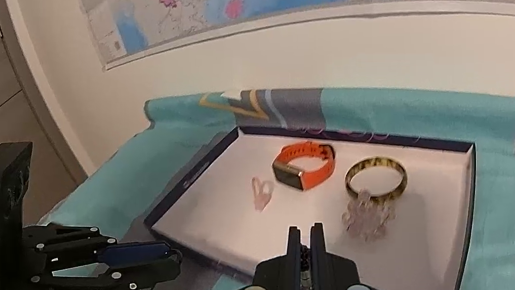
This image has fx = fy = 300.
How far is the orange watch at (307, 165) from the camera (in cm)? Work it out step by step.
Real span: about 6.5 cm
Edge pixels: (272, 165), (334, 165)
Span in the image = 334 - 272 = 62 px
Depth = focal length * real span / span in the image = 300 * 6.5 / 62 = 31.5 cm
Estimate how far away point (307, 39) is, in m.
0.375
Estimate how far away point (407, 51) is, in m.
0.323
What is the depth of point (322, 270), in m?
0.091
